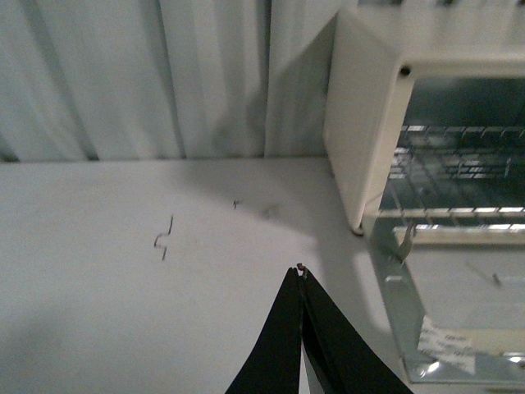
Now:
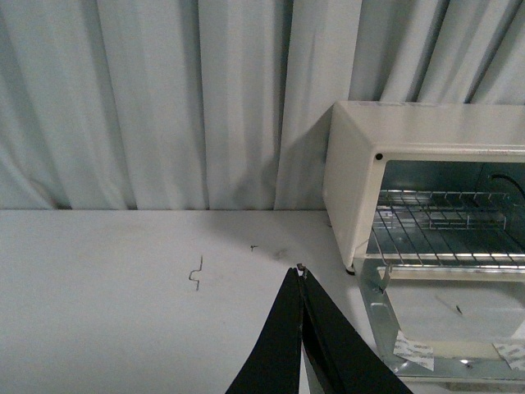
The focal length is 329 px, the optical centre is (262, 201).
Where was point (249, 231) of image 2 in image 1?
[233, 184]
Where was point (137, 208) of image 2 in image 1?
[98, 158]
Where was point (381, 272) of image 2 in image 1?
[400, 235]
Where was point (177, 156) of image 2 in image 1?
[137, 90]
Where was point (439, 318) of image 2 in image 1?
[472, 292]
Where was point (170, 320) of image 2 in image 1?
[125, 299]
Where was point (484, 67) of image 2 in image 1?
out of view
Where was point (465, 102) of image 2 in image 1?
[517, 4]
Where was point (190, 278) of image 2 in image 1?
[156, 245]
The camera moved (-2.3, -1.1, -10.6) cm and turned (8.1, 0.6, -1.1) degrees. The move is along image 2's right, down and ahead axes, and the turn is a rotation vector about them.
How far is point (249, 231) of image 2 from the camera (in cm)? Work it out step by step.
Match in image 1: (233, 184)
Lens distortion: small
Corrected for the turn = (233, 184) rotated by (-8.1, -0.6, 1.1) degrees = (229, 230)
Disparity in x = 229 - 249 = -20 px
Pixels from centre = 229 - 262 = -33 px
Depth = (focal length · move right - pixels from centre · move ahead) / disparity = (329 · (-2.3) - (-33) · (-10.6)) / (-20) = (-756.7 - 349.8) / (-20) = -1106.5 / (-20) = 55.3 cm
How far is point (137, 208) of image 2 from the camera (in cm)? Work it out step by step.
Match in image 1: (98, 158)
Lens distortion: small
Corrected for the turn = (98, 158) rotated by (-8.1, -0.6, 1.1) degrees = (96, 201)
Disparity in x = 96 - 137 = -41 px
Pixels from centre = 96 - 262 = -166 px
Depth = (focal length · move right - pixels from centre · move ahead) / disparity = (329 · (-2.3) - (-166) · (-10.6)) / (-41) = (-756.7 - 1759.6) / (-41) = -2516.3 / (-41) = 61.4 cm
